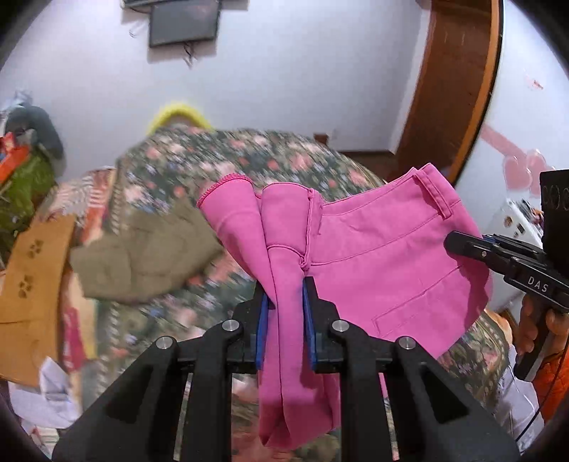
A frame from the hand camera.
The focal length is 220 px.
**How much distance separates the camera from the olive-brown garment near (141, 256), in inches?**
It's roughly 14.4 in from the lens.

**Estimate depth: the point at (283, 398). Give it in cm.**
Depth: 8.0 cm.

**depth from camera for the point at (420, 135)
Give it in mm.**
The camera is 1751 mm from the point at (420, 135).

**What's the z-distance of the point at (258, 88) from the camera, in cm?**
That's 123.0 cm.

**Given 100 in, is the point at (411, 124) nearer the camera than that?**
yes

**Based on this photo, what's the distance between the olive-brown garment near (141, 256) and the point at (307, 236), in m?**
0.389 m

